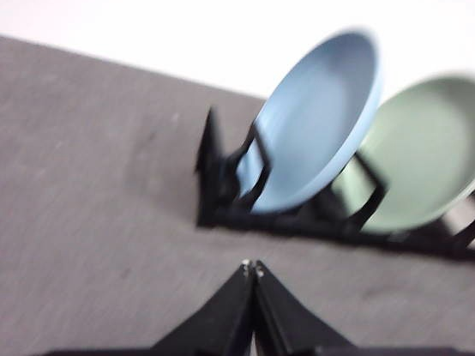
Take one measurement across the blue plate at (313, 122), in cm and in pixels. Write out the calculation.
Actual span ≈ 18.8 cm
Opposite edges: (253, 204), (372, 42)
Span in the image = √((372 − 253)² + (204 − 42)²) = 201 px
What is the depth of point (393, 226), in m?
0.419
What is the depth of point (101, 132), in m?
0.473
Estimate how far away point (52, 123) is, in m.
0.458
